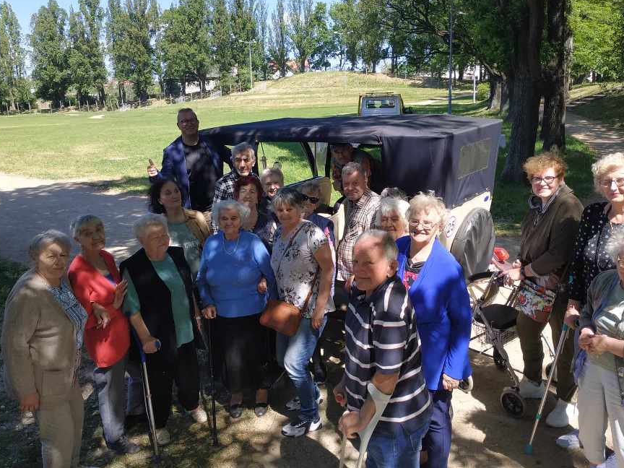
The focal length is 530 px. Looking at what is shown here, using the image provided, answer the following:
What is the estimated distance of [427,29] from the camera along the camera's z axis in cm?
2830

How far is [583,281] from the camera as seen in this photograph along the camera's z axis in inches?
135

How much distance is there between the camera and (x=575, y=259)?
3479 mm

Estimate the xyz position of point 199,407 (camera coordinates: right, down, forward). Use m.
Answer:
(-0.95, 1.47, 4.51)

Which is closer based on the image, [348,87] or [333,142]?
[333,142]

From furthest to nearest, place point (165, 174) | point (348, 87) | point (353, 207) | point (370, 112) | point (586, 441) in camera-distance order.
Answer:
point (348, 87) → point (370, 112) → point (165, 174) → point (353, 207) → point (586, 441)

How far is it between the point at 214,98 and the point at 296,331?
260 ft

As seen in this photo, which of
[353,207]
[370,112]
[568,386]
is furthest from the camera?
[370,112]

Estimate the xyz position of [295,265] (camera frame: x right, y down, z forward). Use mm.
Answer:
(-116, 226, 3828)

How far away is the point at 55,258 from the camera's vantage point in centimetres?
315

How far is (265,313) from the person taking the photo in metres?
3.89

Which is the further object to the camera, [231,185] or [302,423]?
[231,185]

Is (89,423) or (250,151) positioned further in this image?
(250,151)

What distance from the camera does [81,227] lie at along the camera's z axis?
366 cm

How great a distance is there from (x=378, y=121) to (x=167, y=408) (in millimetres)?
3866

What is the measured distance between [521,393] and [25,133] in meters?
39.4

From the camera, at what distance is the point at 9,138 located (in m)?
32.4

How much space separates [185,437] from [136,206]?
9.60m

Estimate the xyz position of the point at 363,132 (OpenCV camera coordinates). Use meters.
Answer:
(0.52, -1.03, 5.39)

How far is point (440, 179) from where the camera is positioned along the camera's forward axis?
17.6 ft

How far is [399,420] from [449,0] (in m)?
26.6

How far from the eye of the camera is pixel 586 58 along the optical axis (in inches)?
1124

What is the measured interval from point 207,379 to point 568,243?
338cm
